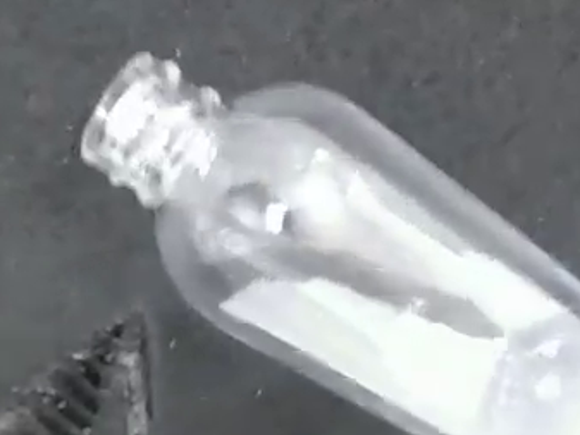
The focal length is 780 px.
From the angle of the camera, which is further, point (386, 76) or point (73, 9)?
point (386, 76)

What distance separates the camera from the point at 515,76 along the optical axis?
0.159m

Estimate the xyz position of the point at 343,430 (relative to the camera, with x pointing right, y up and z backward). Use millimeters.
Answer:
(12, -49, -179)

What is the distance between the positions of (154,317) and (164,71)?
0.050 metres

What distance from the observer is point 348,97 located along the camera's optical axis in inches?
5.86

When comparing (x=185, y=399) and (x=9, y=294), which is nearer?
(x=9, y=294)

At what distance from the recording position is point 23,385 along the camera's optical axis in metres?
0.150

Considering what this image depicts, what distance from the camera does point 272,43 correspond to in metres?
0.141

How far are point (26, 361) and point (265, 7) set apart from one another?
0.265 feet

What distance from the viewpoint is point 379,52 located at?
0.484 ft

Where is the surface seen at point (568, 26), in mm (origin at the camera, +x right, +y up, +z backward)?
(54, 37, -158)

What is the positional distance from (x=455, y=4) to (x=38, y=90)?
0.255 feet

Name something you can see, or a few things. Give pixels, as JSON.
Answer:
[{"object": "uncapped bottle", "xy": [403, 286]}]

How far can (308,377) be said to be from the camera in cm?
17.1

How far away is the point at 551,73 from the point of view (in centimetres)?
16.1

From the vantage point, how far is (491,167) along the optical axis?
16.5 cm

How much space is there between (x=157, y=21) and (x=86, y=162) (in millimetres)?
28
